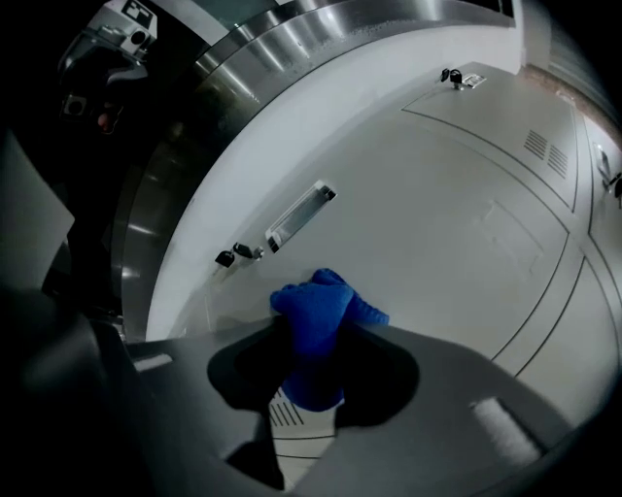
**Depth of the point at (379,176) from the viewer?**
0.140 meters

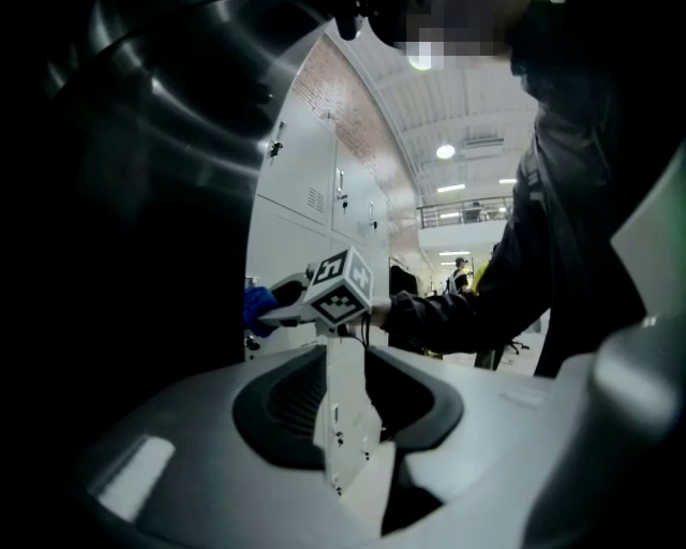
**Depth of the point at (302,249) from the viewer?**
0.419 meters

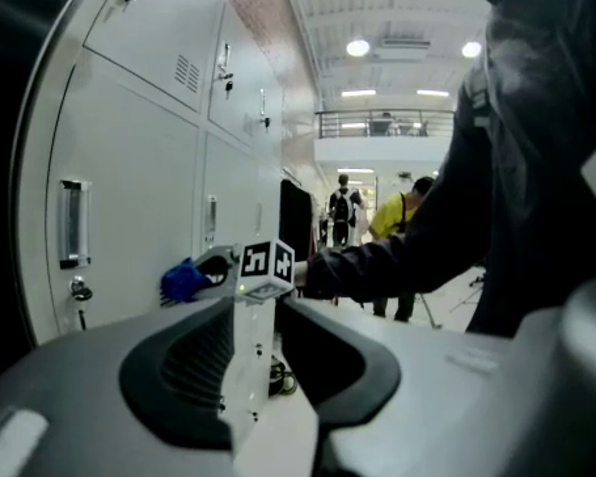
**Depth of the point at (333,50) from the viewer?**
2.886 meters

